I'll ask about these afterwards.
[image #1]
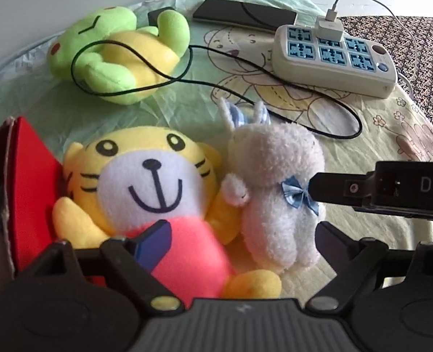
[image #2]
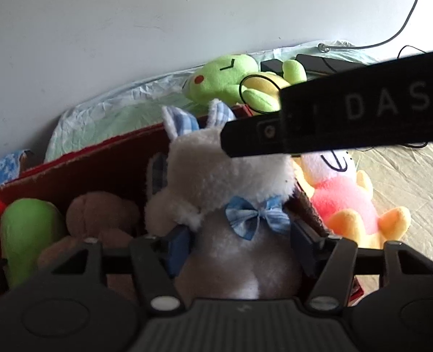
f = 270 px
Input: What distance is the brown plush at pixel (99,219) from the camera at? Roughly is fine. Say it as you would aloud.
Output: nine inches
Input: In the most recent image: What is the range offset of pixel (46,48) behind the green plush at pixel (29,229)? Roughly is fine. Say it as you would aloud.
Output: ten inches
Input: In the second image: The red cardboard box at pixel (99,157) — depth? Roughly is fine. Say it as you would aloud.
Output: nine inches
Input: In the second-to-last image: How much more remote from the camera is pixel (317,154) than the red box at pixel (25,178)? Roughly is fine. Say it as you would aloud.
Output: three inches
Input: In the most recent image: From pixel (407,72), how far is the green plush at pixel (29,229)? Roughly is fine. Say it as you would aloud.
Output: eleven inches
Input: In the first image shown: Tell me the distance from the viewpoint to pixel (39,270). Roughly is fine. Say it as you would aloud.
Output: three inches
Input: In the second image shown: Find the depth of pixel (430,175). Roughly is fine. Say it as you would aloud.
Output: twelve inches
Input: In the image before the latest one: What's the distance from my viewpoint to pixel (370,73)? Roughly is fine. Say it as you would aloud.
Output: eleven inches
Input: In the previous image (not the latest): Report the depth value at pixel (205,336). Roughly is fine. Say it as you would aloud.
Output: two inches
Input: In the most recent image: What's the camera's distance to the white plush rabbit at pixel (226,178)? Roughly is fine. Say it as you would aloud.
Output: five inches
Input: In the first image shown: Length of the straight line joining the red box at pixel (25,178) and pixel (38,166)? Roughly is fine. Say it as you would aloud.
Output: one inch
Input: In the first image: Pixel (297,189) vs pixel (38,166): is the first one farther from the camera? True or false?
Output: true
